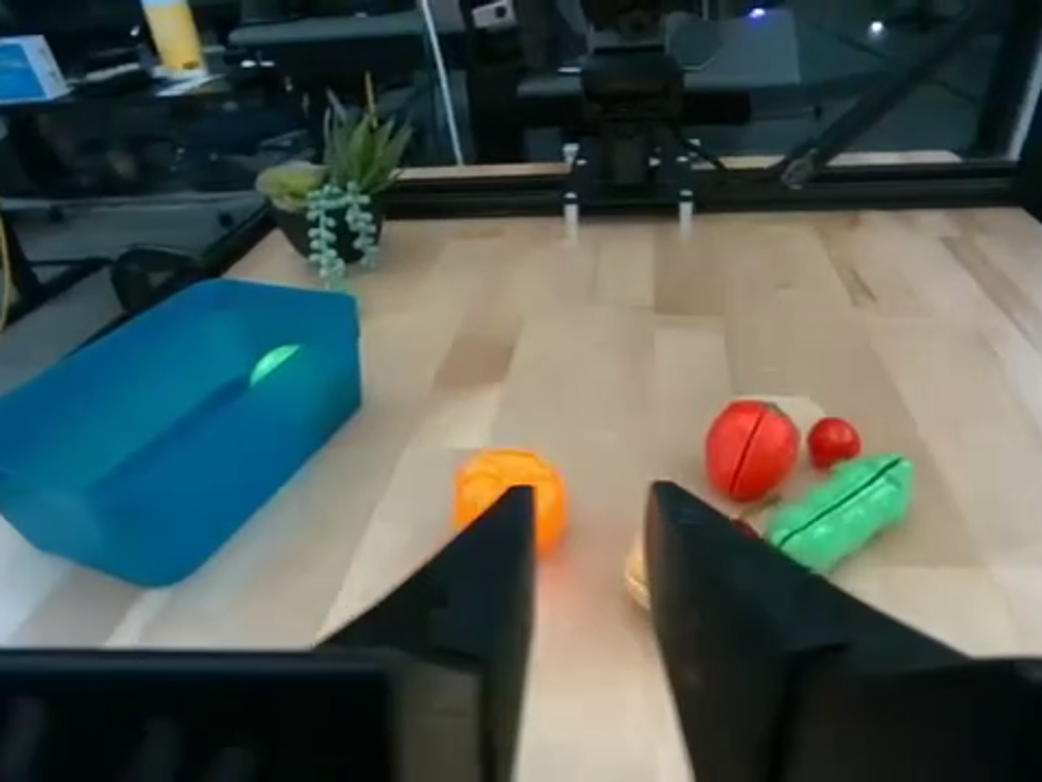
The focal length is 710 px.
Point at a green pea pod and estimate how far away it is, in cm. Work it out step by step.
Position in the image: (828, 524)
Opposite edges: (825, 481), (867, 539)
Apparent size = sqrt((867 - 825)**2 + (539 - 481)**2) = 72 px
True size ~ 2.9 cm
Depth = focal length * true size / apparent size = 710 * 2.9 / 72 = 28.6 cm
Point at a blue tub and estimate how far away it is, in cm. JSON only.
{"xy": [142, 485], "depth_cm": 29.1}
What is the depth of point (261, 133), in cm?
301.4
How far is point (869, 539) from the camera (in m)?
0.316
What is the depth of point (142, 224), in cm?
340.8
